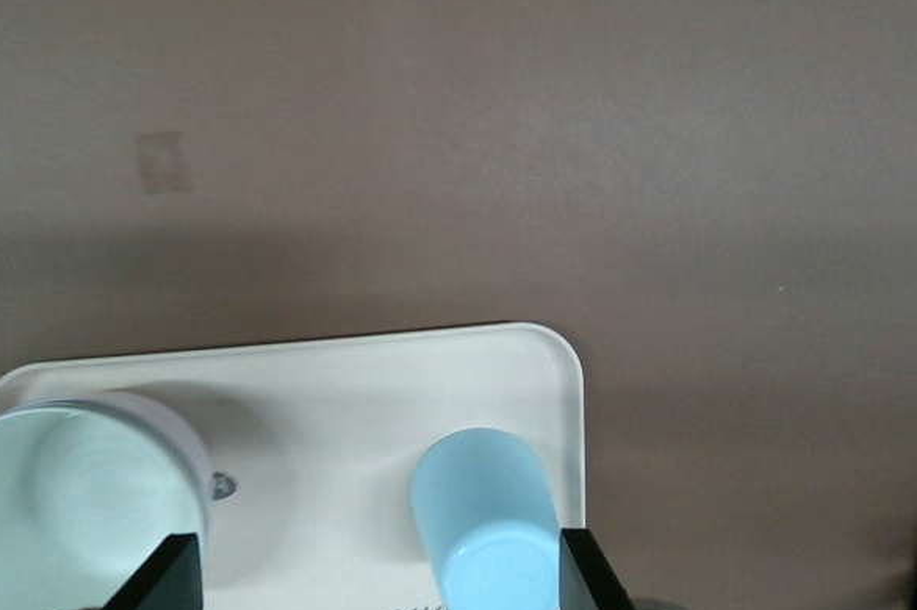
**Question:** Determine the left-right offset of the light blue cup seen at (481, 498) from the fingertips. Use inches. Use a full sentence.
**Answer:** Measured sideways from the fingers, the position of the light blue cup seen at (481, 498) is 1.5 inches right.

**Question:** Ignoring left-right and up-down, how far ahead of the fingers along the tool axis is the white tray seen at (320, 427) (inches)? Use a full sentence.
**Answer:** Depth-wise, along the approach, the white tray seen at (320, 427) lies in front of the fingers by 6.2 inches.

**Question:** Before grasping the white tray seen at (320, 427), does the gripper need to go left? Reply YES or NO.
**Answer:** YES

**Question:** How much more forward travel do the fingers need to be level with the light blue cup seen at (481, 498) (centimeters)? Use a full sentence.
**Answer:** Looking down the gripper's axis, the fingertips are behind the light blue cup seen at (481, 498) by 10.5 centimeters.

